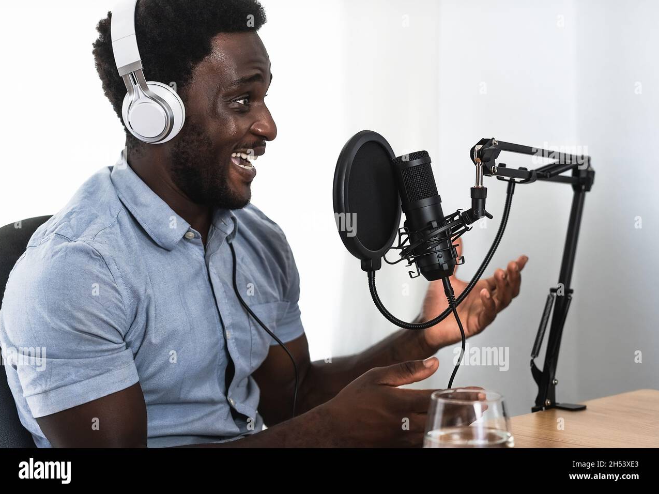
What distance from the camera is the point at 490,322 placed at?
1027 millimetres

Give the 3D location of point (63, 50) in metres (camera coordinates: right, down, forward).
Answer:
(-0.57, -0.42, 1.40)

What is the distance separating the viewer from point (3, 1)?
1.35 m

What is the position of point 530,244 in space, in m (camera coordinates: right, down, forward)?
(0.50, -0.01, 1.63)

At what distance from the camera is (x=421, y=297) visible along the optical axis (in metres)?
1.79

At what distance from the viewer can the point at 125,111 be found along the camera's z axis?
0.96 m

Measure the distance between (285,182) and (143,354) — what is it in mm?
769

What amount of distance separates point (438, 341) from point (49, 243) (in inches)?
24.5

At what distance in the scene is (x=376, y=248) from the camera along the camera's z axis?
79 cm

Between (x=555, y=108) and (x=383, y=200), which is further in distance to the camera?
(x=555, y=108)

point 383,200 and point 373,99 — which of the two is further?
point 373,99

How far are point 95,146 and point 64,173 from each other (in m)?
0.09

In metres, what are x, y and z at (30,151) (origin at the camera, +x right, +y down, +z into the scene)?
(-0.63, -0.20, 1.37)

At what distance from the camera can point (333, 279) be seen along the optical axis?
168 centimetres

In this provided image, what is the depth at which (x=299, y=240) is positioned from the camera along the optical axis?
5.39 feet

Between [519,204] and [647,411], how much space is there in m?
0.69

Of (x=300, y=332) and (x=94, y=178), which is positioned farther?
(x=300, y=332)

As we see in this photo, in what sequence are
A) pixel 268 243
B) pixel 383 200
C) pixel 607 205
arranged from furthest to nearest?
pixel 607 205
pixel 268 243
pixel 383 200

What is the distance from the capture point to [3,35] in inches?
53.0

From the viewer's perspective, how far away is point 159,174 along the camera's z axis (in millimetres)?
1042

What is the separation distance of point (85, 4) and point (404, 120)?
2.67ft

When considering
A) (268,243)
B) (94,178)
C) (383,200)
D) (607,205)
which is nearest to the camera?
(383,200)

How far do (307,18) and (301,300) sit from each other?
71 centimetres
